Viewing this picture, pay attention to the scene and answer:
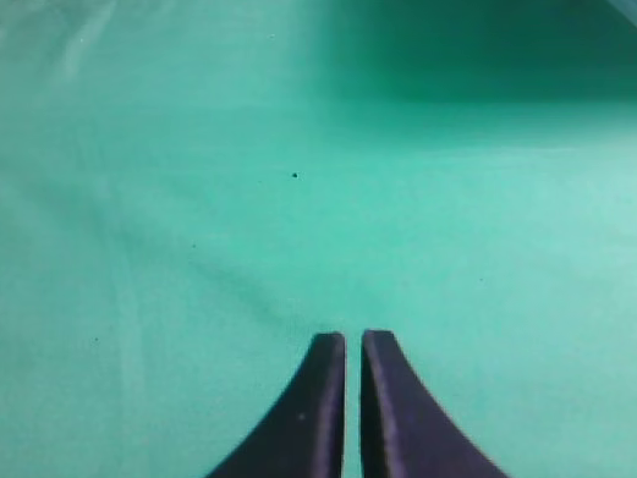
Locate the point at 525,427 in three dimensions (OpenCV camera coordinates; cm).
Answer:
(8.2, 7.5, 24.0)

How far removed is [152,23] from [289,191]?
30.7 centimetres

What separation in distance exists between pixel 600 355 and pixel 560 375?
0.92 inches

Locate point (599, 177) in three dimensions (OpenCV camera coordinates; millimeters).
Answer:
(172, -37, 362)

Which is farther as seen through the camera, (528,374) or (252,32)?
(252,32)

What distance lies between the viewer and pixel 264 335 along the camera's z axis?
28.4cm

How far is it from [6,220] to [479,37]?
401 millimetres

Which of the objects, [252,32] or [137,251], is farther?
[252,32]

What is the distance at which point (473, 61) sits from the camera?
49.0 centimetres

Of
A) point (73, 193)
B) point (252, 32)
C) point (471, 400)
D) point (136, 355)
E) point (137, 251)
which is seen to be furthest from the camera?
point (252, 32)

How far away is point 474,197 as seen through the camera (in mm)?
354

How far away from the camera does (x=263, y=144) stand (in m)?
0.411

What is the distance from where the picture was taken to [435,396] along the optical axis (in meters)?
0.254

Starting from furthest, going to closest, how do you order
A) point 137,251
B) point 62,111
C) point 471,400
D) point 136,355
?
point 62,111, point 137,251, point 136,355, point 471,400

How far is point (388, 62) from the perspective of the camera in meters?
0.496

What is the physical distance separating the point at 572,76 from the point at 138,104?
1.104ft

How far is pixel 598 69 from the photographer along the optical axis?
0.472 m

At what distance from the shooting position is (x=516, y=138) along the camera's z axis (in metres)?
0.400

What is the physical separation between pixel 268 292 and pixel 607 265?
0.174 metres

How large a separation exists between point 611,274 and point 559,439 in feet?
0.343

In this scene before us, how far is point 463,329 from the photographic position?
27.9cm

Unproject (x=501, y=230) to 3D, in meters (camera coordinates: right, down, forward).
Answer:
(0.102, -0.005, 0.331)
